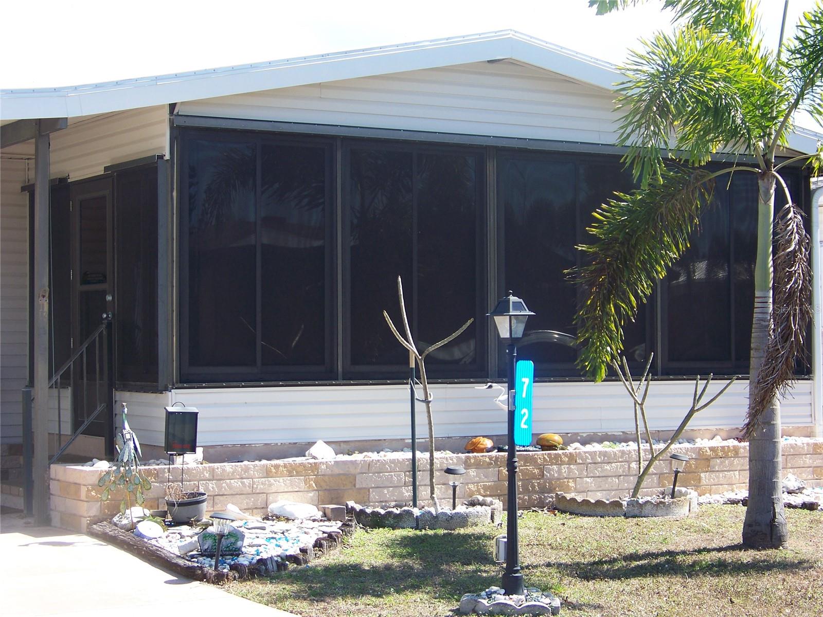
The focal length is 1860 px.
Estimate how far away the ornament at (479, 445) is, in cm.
1410.0
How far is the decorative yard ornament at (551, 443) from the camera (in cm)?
1440.0
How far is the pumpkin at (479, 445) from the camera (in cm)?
1410.0
